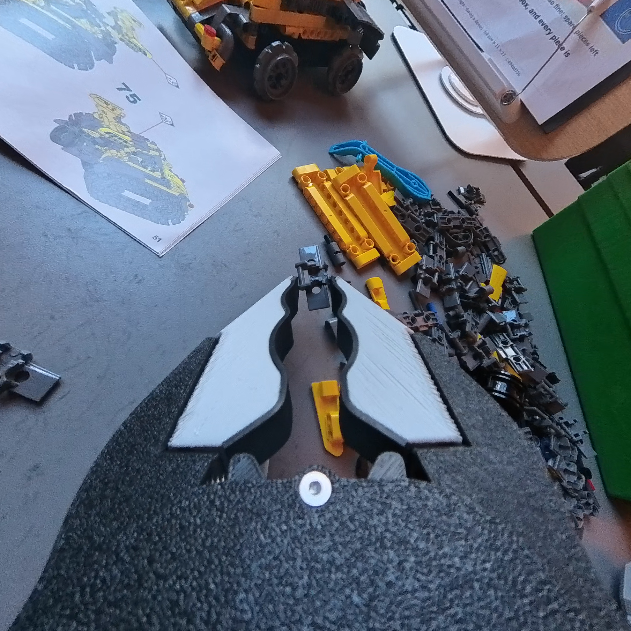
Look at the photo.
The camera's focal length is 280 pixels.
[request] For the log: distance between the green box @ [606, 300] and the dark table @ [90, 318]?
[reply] 37.4 cm
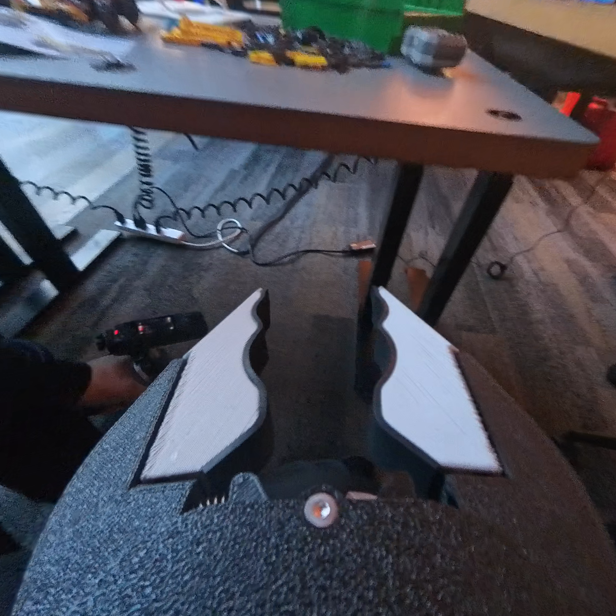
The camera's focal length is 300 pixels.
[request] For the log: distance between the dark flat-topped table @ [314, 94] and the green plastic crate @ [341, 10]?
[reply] 36.2 cm
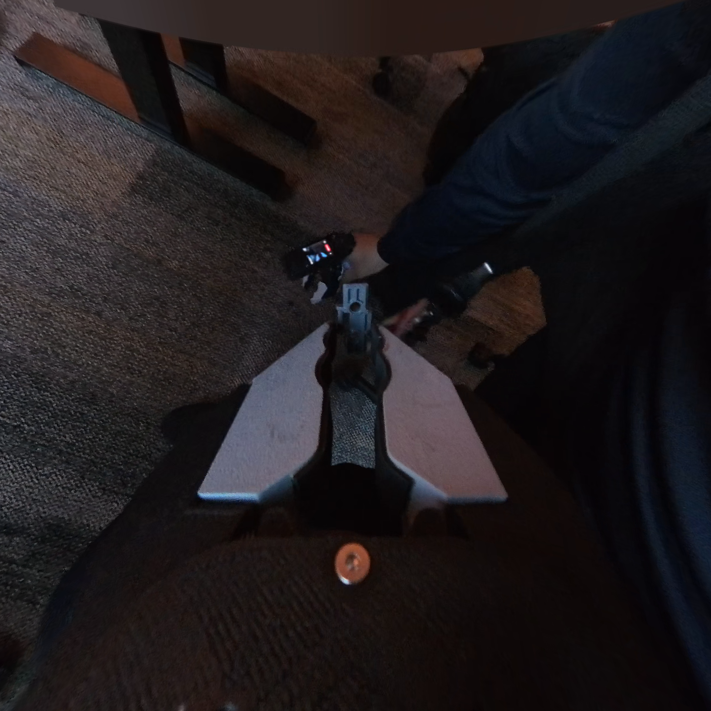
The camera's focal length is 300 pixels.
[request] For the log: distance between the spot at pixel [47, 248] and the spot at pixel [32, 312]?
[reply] 13.3 cm
